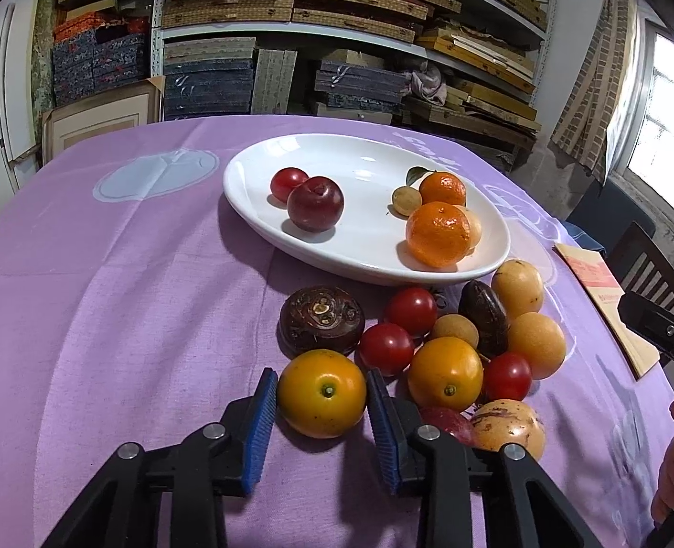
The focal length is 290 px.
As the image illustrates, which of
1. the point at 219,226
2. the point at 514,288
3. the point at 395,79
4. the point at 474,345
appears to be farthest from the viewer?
the point at 395,79

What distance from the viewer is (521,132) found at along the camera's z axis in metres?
1.256

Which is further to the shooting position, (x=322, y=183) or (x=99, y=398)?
(x=322, y=183)

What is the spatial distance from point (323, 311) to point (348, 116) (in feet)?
4.186

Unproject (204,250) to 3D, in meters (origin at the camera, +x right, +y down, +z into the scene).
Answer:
(-0.095, -0.018, 0.196)

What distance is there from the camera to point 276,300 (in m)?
0.173

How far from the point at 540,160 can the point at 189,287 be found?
6.147 ft

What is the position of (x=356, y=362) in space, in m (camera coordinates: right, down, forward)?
(0.011, 0.046, 0.149)

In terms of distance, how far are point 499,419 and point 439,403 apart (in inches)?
1.20

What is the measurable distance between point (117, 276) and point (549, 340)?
281mm

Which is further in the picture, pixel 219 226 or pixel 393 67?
pixel 393 67

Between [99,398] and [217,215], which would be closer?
[99,398]

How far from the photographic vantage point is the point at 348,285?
0.193 metres

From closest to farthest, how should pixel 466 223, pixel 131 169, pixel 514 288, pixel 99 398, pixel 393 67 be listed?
pixel 99 398 < pixel 514 288 < pixel 466 223 < pixel 131 169 < pixel 393 67

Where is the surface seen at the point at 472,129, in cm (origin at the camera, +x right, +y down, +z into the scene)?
(66.2, -71.7, 120.3)

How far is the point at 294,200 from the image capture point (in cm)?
19.7

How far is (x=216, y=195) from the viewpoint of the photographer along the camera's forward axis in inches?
10.10

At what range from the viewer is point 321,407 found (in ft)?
0.321

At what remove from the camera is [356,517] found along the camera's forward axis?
0.091 metres

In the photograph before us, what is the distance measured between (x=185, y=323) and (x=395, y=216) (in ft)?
0.643

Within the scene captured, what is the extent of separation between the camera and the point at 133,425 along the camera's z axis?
99 millimetres

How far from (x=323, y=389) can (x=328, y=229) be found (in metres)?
0.146

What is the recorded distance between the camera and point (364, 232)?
0.761 feet
